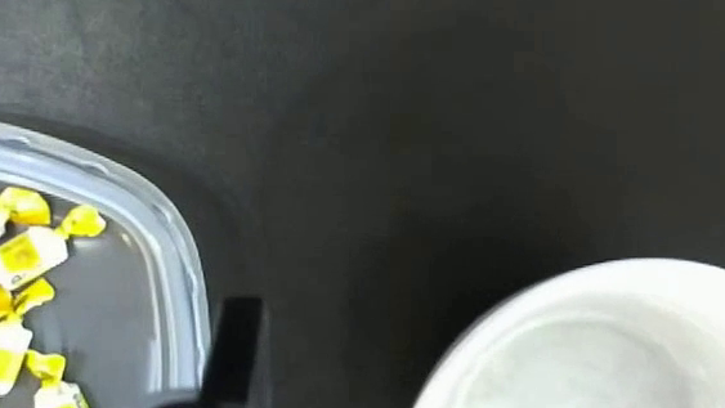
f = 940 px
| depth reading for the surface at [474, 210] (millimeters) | 356 |
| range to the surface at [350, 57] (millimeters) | 344 |
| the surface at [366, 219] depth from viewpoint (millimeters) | 352 |
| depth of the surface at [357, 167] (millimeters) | 349 |
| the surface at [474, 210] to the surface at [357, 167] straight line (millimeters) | 47 |
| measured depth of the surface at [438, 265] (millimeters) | 357 |
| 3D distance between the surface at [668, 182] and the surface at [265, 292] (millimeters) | 159 |
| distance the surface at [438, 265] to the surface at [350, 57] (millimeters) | 84 |
